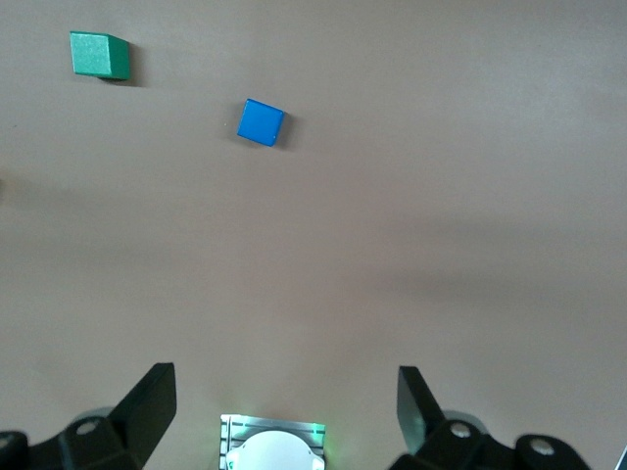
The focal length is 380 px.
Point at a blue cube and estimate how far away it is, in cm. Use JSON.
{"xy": [260, 123], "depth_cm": 49.8}
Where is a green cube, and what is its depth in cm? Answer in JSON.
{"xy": [99, 54], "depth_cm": 47.3}
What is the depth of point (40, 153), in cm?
56.1
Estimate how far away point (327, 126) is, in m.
0.55
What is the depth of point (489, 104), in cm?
53.7
